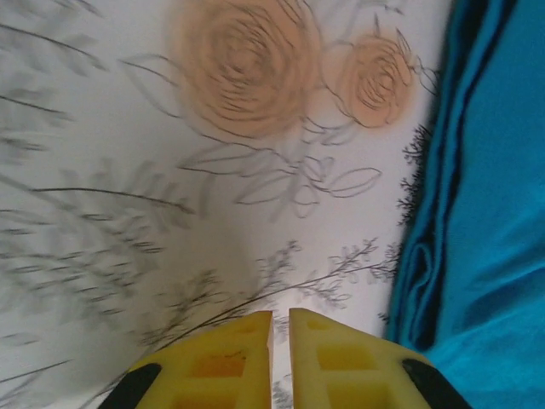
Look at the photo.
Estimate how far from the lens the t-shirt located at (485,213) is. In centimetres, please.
About 13 cm.
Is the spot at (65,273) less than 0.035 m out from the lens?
Nope.
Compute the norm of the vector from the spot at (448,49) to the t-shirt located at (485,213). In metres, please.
Estimated: 0.06 m.
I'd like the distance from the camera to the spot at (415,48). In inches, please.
4 in, roughly.
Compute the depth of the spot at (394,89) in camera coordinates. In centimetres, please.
That's 10 cm.
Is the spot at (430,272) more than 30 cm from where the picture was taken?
Nope.
